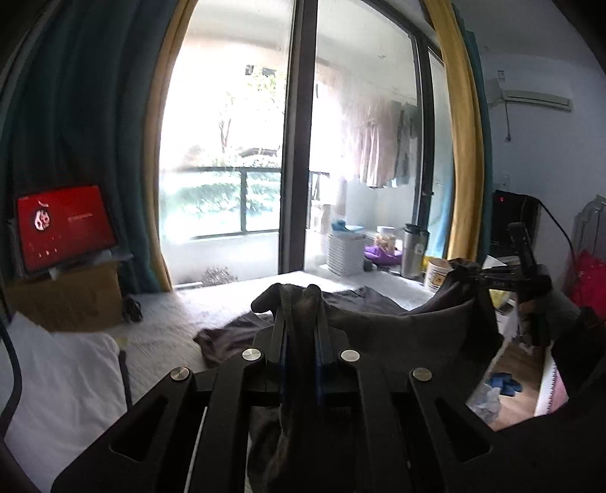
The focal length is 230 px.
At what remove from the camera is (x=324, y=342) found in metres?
0.082

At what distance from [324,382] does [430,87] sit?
5.053ft

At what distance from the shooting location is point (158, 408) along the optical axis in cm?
4.7

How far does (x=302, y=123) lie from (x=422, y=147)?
78.6 centimetres

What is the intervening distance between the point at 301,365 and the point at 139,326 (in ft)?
1.453

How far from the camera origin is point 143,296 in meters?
0.485

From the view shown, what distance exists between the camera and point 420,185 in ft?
3.668

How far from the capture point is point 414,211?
1.204 metres

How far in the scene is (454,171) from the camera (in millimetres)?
987

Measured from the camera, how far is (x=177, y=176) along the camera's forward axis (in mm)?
560

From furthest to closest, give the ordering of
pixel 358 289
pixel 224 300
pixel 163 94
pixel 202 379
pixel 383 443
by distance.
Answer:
pixel 358 289
pixel 224 300
pixel 163 94
pixel 202 379
pixel 383 443

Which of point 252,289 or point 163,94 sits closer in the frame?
point 163,94

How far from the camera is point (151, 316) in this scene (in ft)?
1.370

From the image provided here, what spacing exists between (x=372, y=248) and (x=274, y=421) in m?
0.670

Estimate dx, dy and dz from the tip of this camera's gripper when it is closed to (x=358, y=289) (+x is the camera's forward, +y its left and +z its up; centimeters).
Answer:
(47.4, -15.4, -6.5)

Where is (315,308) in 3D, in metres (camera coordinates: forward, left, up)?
(0.110, -0.007, -0.027)

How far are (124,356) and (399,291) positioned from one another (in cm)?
67.0

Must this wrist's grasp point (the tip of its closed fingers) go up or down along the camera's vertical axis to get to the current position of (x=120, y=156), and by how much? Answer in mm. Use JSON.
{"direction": "up", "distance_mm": 225}

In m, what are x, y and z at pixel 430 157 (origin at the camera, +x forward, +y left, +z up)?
(1.085, -0.724, 0.526)

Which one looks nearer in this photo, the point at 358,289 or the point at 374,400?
the point at 374,400

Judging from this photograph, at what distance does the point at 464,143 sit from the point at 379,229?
67.2 centimetres

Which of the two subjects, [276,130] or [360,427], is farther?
[276,130]

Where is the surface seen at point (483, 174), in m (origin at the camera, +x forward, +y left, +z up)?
(0.856, -0.913, 0.387)

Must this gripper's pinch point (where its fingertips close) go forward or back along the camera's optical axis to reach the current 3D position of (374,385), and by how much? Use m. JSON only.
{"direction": "back", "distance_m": 0.072}

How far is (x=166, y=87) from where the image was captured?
330 mm

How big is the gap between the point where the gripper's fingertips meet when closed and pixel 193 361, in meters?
0.298

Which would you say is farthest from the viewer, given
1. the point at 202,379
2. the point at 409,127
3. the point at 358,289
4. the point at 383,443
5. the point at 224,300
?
the point at 409,127
